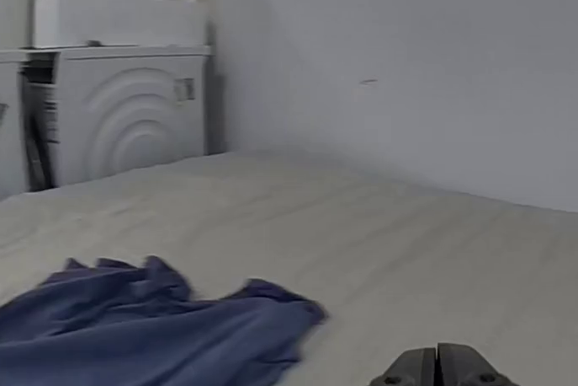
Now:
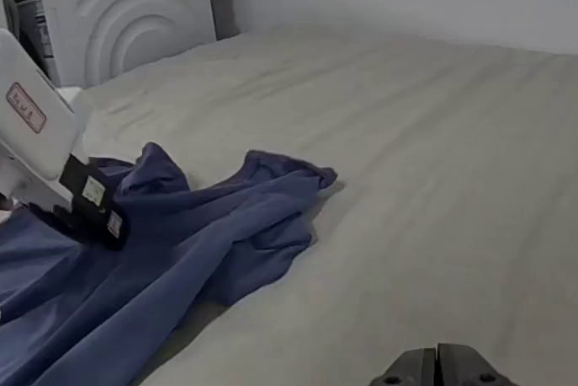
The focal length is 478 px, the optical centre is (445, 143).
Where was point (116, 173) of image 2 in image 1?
[127, 276]
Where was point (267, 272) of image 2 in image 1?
[266, 380]
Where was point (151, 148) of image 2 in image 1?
[156, 261]
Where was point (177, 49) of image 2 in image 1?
[171, 157]
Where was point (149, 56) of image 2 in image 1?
[143, 158]
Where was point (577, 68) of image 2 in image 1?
[530, 220]
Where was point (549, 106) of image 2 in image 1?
[500, 257]
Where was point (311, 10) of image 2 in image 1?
[296, 137]
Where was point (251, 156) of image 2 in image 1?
[251, 283]
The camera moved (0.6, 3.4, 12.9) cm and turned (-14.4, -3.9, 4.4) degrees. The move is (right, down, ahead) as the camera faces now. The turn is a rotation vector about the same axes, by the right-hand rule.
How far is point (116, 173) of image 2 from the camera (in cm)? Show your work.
Same point in image 1: (127, 276)
Lens distortion: too large to triangulate
Depth by eye ≈ 46.3 cm
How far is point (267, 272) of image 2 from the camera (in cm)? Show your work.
Same point in image 1: (266, 380)
Lens distortion: too large to triangulate
Depth by eye ≈ 35.7 cm
